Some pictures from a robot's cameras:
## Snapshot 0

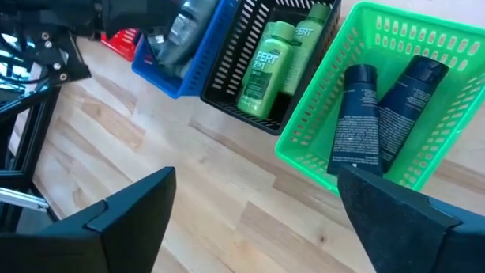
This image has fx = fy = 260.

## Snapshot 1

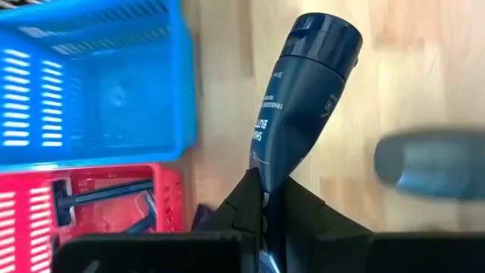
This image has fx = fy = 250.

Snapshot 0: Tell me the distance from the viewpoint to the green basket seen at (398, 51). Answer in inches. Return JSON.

{"answer_in": 9.5}

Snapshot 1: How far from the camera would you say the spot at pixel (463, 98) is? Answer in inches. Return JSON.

{"answer_in": 6.5}

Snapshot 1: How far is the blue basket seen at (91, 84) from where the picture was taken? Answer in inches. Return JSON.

{"answer_in": 8.6}

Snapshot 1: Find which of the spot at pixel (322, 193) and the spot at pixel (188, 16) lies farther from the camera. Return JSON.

{"answer": "spot at pixel (188, 16)"}

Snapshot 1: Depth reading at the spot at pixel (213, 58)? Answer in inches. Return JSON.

{"answer_in": 7.9}

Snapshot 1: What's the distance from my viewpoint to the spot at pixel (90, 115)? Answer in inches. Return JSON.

{"answer_in": 8.5}

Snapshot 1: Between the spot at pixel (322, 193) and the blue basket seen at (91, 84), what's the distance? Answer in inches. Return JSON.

{"answer_in": 8.5}

